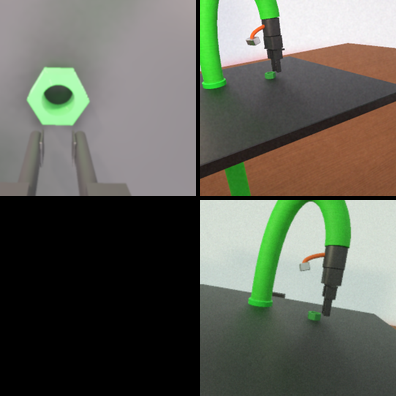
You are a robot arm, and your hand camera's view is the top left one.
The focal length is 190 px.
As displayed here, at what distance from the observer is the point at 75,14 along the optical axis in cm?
13.0

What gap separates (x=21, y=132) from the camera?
0.155 meters

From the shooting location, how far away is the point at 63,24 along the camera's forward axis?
131 mm

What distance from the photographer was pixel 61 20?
5.09 inches

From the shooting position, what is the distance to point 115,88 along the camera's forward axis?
158 mm

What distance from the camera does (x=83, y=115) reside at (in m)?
0.161

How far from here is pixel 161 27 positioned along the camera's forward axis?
0.147 meters
